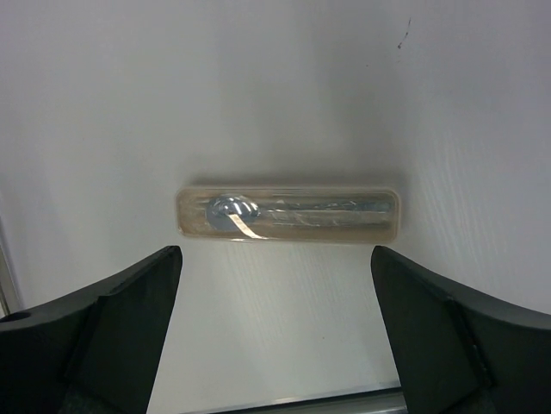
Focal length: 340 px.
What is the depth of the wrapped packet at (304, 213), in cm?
30.5
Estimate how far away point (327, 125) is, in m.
0.293
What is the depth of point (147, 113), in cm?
33.0
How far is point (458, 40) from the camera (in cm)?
26.0
